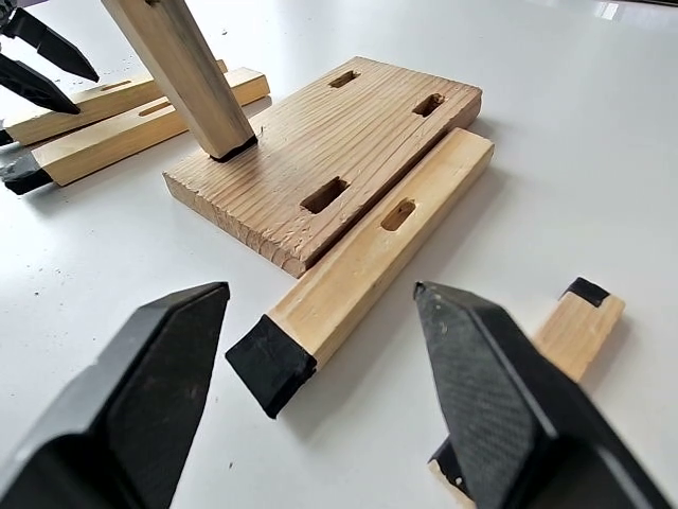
### Camera distance of the point at (505, 80)? No need to be exact.
The camera is 0.32 m from the point at (505, 80).

### Camera distance of the point at (557, 321)? No need to be exact.
The camera is 0.15 m from the point at (557, 321).

### Camera distance of the point at (635, 165)? No need to be exact.
The camera is 0.24 m from the point at (635, 165).

### Camera distance of the point at (388, 472)? No need to be exact.
The camera is 0.13 m from the point at (388, 472).

